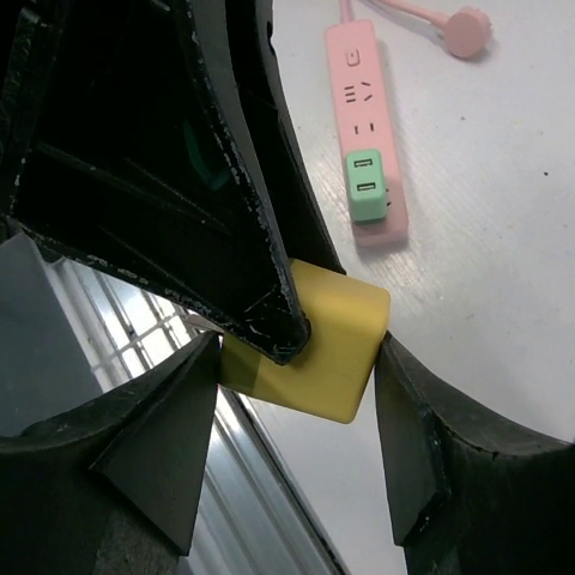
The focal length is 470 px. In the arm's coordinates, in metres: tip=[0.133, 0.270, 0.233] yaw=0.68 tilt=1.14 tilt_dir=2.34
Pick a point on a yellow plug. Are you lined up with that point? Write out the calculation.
Yellow plug: at (322, 383)
Going straight down, the gripper lands at: (295, 343)
Offset right in the image ≈ 0.010 m
Offset up in the image ≈ -0.013 m
Image right, in the arm's axes = (cos(yaw), sin(yaw)) = (cos(0.68), sin(0.68)) = (0.778, 0.629)
Image up, in the arm's axes = (-sin(yaw), cos(yaw)) = (-0.629, 0.778)
Move = offset right × image right + offset up × image up = 0.010 × (0.778, 0.629) + (-0.013) × (-0.629, 0.778) = (0.016, -0.004) m
Goal = tip + move = (0.133, 0.270) + (0.016, -0.004) = (0.149, 0.266) m
Length of the move = √(0.016² + (-0.004)²) = 0.016 m
Lined up (within 0.02 m)? 0.016 < 0.02, so yes
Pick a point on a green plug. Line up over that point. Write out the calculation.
Green plug: at (368, 192)
Going straight down, the gripper lands at: (295, 343)
Offset right in the image ≈ 0.013 m
Offset up in the image ≈ 0.124 m
Image right, in the arm's axes = (cos(yaw), sin(yaw)) = (cos(0.68), sin(0.68)) = (0.778, 0.629)
Image up, in the arm's axes = (-sin(yaw), cos(yaw)) = (-0.629, 0.778)
Move = offset right × image right + offset up × image up = 0.013 × (0.778, 0.629) + 0.124 × (-0.629, 0.778) = (-0.068, 0.105) m
Goal = tip + move = (0.133, 0.270) + (-0.068, 0.105) = (0.065, 0.375) m
Length of the move = √((-0.068)² + 0.105²) = 0.125 m
Lined up already (within 0.02 m)? 0.125 ≥ 0.02, so no
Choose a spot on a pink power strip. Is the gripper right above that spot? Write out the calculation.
Pink power strip: at (359, 98)
Going straight down, the gripper lands at: (295, 343)
Offset right in the image ≈ 0.005 m
Offset up in the image ≈ 0.230 m
Image right, in the arm's axes = (cos(yaw), sin(yaw)) = (cos(0.68), sin(0.68)) = (0.778, 0.629)
Image up, in the arm's axes = (-sin(yaw), cos(yaw)) = (-0.629, 0.778)
Move = offset right × image right + offset up × image up = 0.005 × (0.778, 0.629) + 0.230 × (-0.629, 0.778) = (-0.141, 0.182) m
Goal = tip + move = (0.133, 0.270) + (-0.141, 0.182) = (-0.008, 0.452) m
Length of the move = √((-0.141)² + 0.182²) = 0.230 m
Lined up (within 0.02 m)? 0.230 ≥ 0.02, so no
